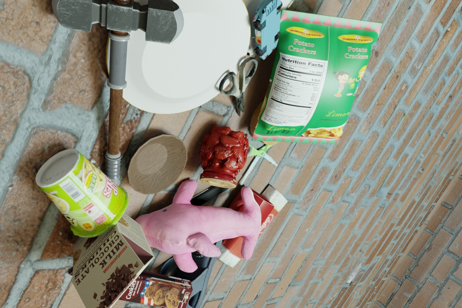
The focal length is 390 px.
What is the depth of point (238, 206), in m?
0.844
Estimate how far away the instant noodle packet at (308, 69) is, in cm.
74.3
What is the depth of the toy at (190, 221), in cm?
74.3
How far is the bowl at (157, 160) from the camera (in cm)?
67.9
